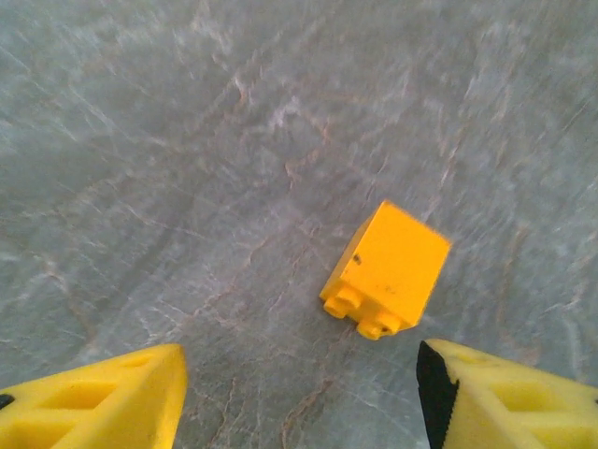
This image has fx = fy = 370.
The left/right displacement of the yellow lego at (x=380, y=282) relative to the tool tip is 2.9 centimeters to the right.
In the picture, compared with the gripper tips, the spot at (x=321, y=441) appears lower.
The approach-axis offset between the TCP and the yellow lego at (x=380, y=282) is 4.1 centimeters.
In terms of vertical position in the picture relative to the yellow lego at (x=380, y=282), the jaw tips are further down.
